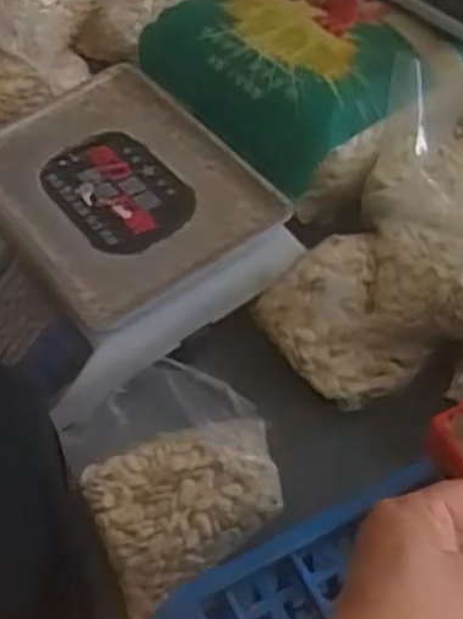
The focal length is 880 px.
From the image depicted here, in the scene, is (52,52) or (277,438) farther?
(52,52)

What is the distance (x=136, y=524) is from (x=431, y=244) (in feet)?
1.275

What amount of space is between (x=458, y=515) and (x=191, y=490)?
42.1 cm

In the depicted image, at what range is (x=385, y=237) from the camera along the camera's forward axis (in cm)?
90.2

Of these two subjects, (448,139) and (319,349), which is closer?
(319,349)

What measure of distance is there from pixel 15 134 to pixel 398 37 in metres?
0.449

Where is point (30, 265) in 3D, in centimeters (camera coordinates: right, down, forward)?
(-20.6, -4.5, 90.7)

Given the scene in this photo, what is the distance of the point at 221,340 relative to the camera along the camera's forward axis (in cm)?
92.3

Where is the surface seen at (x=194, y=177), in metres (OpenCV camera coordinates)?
(-0.039, -0.140, 0.935)

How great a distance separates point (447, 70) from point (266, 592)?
28.06 inches

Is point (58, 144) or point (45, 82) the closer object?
point (58, 144)

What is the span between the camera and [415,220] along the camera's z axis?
34.85 inches

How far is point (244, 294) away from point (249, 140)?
25.6 centimetres

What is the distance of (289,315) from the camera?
89.5 centimetres

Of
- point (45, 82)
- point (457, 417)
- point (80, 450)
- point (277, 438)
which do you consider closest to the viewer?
point (457, 417)

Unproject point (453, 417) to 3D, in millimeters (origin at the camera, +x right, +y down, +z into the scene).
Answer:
(117, 57, 457)

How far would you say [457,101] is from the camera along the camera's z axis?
1.000 metres

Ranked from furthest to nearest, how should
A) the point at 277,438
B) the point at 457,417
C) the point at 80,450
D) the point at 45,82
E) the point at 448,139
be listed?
the point at 45,82 → the point at 448,139 → the point at 277,438 → the point at 80,450 → the point at 457,417

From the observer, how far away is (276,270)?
35.59 inches

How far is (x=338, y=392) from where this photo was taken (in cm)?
87.1

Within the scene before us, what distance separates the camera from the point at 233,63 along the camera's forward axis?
41.15 inches

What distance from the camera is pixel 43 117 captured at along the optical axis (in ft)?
3.366

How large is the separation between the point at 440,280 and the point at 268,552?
433mm
